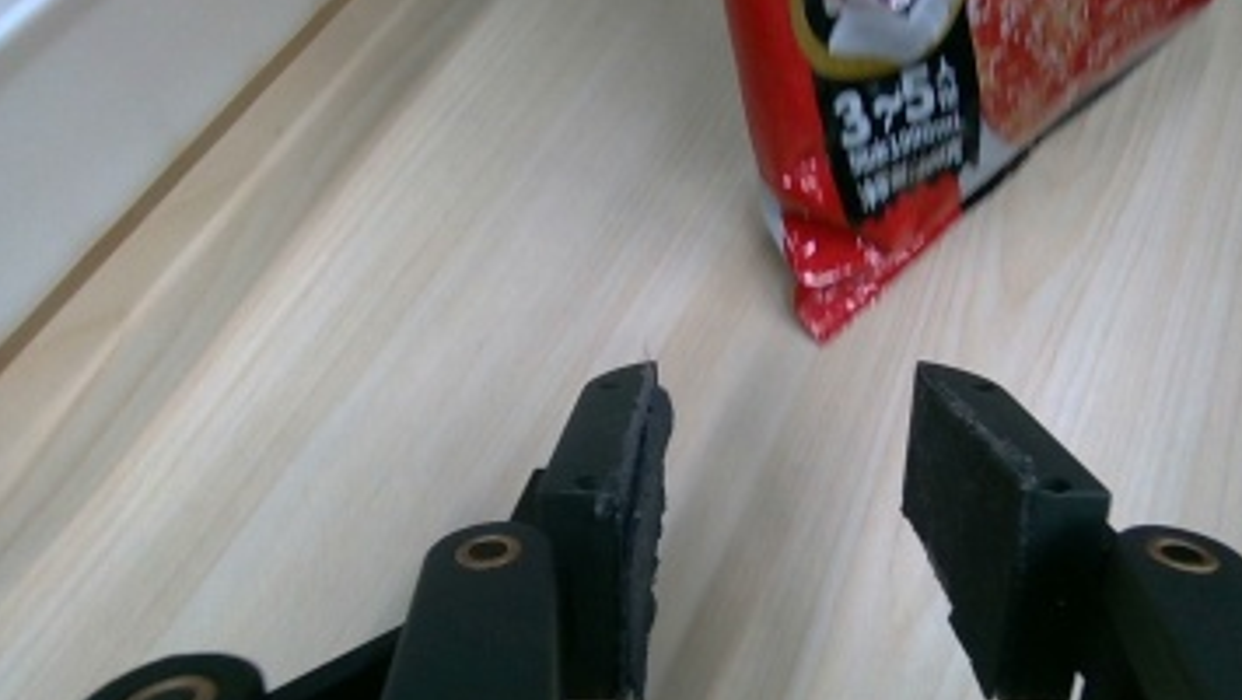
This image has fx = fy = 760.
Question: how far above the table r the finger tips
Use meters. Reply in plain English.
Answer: The drop is 0.046 m.

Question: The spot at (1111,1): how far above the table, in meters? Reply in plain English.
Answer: Its height is 0.041 m.

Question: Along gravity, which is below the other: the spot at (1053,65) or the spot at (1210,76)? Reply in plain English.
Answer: It's the spot at (1210,76).

